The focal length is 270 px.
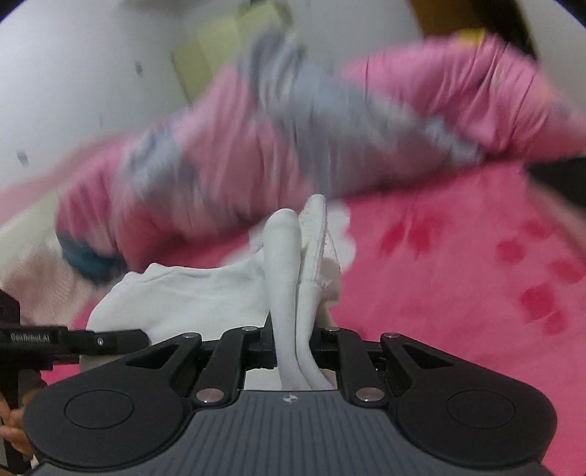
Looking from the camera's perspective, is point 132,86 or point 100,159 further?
point 132,86

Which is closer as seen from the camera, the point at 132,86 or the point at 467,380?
the point at 467,380

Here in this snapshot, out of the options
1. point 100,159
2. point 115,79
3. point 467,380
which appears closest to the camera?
point 467,380

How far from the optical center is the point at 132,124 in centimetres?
155.0

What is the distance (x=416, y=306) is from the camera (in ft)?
0.803

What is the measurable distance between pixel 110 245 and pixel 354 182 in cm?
56.2

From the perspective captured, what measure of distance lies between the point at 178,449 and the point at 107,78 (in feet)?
7.233

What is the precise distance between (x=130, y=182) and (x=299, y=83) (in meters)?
0.369

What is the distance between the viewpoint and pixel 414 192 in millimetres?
431

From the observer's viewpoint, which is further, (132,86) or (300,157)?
(132,86)

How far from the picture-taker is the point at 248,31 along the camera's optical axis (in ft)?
5.111

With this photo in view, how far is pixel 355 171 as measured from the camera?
1.425 ft

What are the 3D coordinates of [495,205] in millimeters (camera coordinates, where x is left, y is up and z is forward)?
(-297, 69, 316)

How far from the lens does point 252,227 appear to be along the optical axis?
1.776ft

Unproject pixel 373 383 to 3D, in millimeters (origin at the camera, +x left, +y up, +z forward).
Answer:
(-20, -33, 61)

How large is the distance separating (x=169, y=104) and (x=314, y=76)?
199.1 centimetres

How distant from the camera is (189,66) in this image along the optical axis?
1.781m

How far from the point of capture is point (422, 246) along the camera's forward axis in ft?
1.043

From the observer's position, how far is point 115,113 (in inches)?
55.77

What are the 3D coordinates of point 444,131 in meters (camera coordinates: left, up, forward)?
(-0.291, 0.232, 0.430)

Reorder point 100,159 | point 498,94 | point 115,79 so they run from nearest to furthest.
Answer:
1. point 498,94
2. point 100,159
3. point 115,79

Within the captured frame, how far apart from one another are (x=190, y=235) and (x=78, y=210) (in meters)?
0.302

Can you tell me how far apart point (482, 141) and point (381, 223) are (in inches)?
11.02
